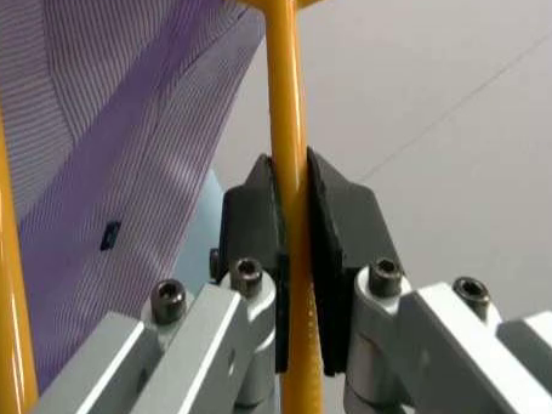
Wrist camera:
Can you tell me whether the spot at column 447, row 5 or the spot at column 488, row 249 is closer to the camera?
spot at column 488, row 249
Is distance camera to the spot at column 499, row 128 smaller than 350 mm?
No
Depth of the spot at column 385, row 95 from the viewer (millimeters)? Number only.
714
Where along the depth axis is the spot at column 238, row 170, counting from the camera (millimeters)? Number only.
703
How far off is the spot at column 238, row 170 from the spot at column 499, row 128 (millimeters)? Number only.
458
